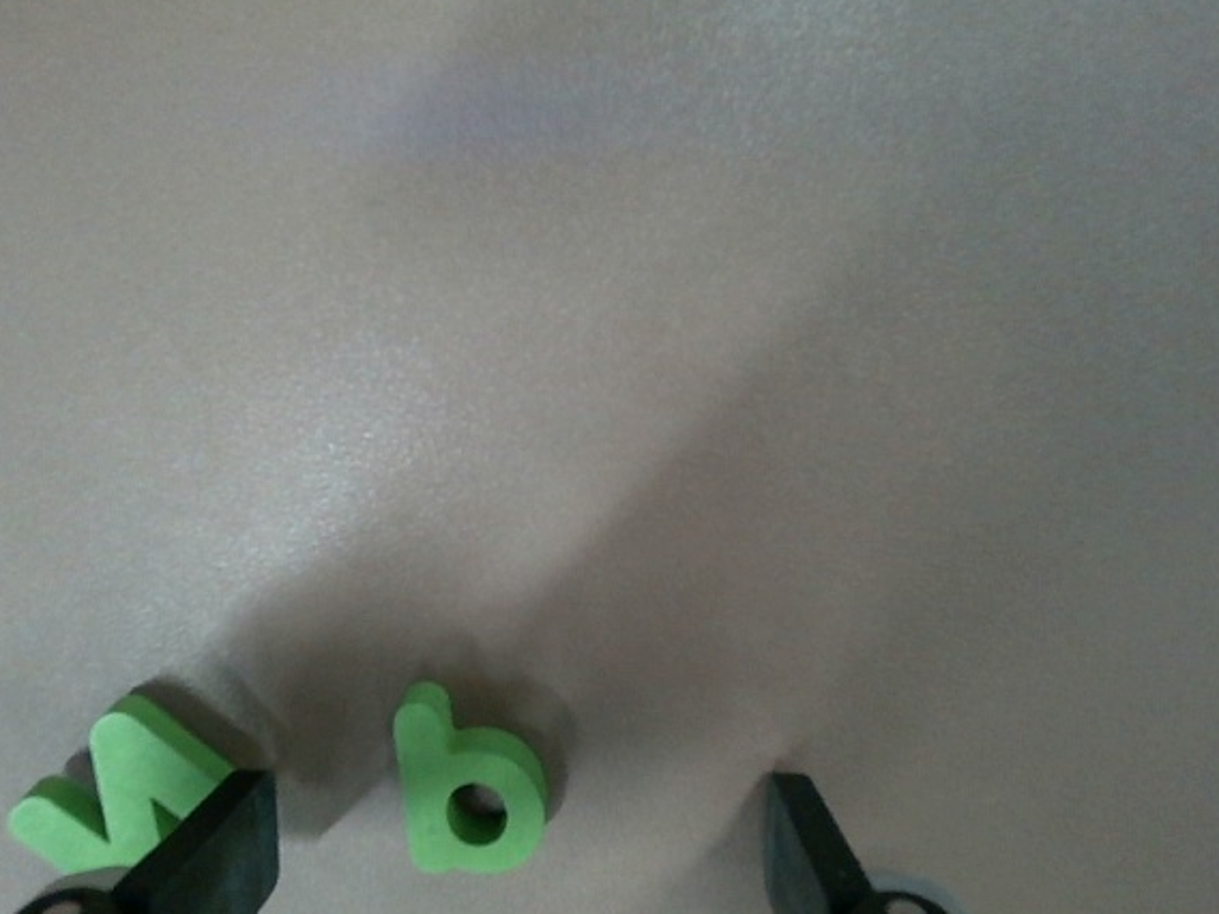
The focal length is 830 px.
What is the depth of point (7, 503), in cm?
14.2
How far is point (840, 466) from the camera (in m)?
0.134
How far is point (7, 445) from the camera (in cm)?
14.0
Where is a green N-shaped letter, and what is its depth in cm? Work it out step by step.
Position in the image: (155, 769)
Edge pixels: (52, 861), (183, 728)
Apparent span = √((183 - 52)² + (861 - 728)²) = 187 px
Actual span ≈ 3.4 cm
Distance = focal length × actual span / apparent span = 830 × 3.4 / 187 = 15.1 cm
